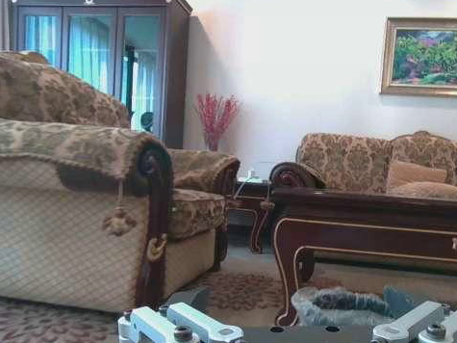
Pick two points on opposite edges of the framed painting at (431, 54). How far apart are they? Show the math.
Actual size ≈ 64.5 cm
Edge pixels: (430, 94), (433, 18)
Size in pixels = √((433 − 430)² + (94 − 18)²) = 76 px
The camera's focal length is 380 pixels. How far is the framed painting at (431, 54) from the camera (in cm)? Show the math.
Distance from the camera = focal length × actual size ÷ size in pixels = 380 × 64.5 ÷ 76 = 322.5 cm
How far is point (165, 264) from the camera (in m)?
1.44
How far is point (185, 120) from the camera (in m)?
3.63
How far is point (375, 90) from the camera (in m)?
3.35
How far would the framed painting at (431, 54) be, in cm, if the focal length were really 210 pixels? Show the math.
Distance from the camera = focal length × actual size ÷ size in pixels = 210 × 64.5 ÷ 76 = 178.2 cm
